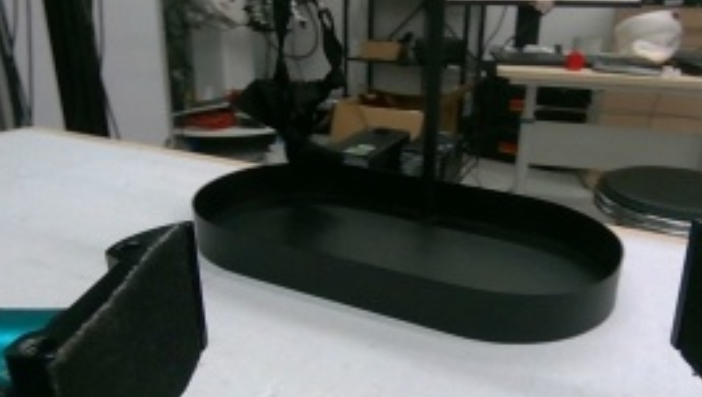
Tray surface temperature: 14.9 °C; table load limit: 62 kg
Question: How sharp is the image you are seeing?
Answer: Somewhat soft and blurry

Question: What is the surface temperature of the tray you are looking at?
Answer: 14.9 °C

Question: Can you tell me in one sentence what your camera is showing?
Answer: A black, oval-shaped tray with raised sides sits on a white tabletop in a cluttered room, with dark gripper fingers at the edges of the view.

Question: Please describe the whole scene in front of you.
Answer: A black tray with rounded ends rests on a white table, and my dark gripper fingers show at the left and right edges. Behind the table is a cluttered workspace with shelves, cardboard boxes and another table with items on it. A round black stool seat is visible on the right.

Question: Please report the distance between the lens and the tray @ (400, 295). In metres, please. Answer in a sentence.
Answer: The tray @ (400, 295) has a depth from the camera of 0.31 metres.

